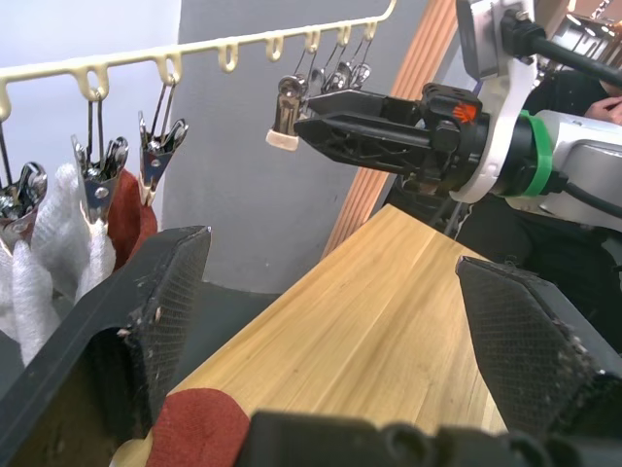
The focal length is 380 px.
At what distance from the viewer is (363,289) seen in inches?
20.24

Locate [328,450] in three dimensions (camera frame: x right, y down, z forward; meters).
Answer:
(0.002, 0.027, 0.047)

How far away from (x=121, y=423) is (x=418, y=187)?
0.194 metres

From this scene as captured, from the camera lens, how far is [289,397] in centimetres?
35.3

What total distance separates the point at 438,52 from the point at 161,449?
0.567m

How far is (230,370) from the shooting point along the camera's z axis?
36.2 centimetres

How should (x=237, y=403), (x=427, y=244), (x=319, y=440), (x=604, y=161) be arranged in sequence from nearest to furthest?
(x=319, y=440) < (x=604, y=161) < (x=237, y=403) < (x=427, y=244)

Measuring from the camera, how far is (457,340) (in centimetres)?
47.4

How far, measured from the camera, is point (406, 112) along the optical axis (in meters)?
0.239

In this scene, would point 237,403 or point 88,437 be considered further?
point 237,403

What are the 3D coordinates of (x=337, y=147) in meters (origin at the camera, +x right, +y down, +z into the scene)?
(0.015, -0.047, 0.209)

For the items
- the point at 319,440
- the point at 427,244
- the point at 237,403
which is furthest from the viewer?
the point at 427,244

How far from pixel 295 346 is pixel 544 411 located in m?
0.353

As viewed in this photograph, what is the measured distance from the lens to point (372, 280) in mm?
535

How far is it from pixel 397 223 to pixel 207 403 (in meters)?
0.471

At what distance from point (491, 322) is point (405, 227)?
2.007 ft

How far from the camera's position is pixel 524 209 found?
0.244 m

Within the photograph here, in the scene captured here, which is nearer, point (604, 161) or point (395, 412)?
point (604, 161)

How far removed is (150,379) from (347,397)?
33.6 cm

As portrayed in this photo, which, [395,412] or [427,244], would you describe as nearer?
[395,412]

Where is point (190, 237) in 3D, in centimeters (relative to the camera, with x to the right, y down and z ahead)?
(-2.7, 0.1, 8.7)

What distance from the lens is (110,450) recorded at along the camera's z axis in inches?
2.62

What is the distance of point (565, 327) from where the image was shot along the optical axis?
0.068 meters
